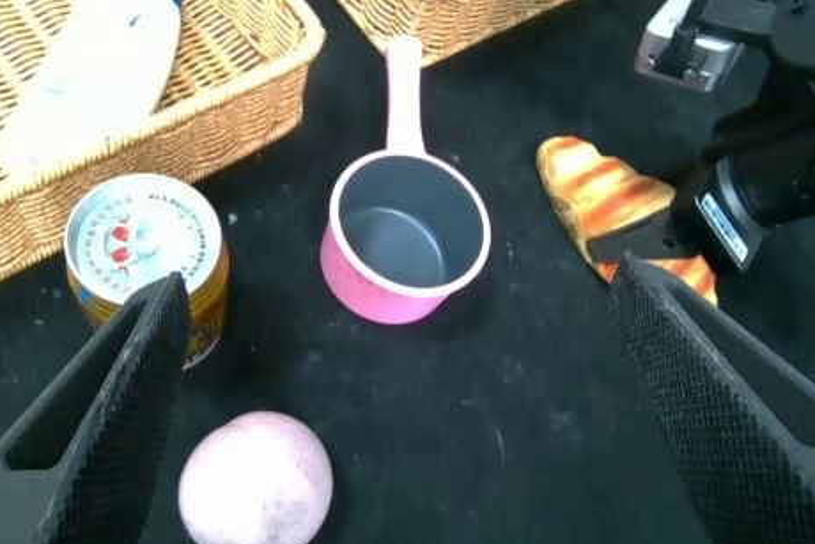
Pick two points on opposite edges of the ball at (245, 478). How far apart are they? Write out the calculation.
True size: about 6.4 cm
Opposite edges: (205, 438), (309, 542)
Size in the image = sqrt((309 - 205)^2 + (542 - 438)^2) = 147 px
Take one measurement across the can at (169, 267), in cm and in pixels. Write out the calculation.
True size: about 6.8 cm
Opposite edges: (68, 221), (226, 294)
Size in the image = sqrt((226 - 68)^2 + (294 - 221)^2) = 174 px
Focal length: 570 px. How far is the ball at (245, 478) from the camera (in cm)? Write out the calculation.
Depth = focal length * true size / size in the image = 570 * 6.4 / 147 = 24.8 cm
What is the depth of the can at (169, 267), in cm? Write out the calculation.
Depth = focal length * true size / size in the image = 570 * 6.8 / 174 = 22.3 cm
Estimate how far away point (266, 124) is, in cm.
34.4
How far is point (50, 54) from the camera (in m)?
0.308
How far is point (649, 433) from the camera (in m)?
0.348
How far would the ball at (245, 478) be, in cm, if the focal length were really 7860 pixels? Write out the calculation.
Depth = focal length * true size / size in the image = 7860 * 6.4 / 147 = 342.2 cm
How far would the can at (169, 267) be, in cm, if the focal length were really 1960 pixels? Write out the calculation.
Depth = focal length * true size / size in the image = 1960 * 6.8 / 174 = 76.6 cm
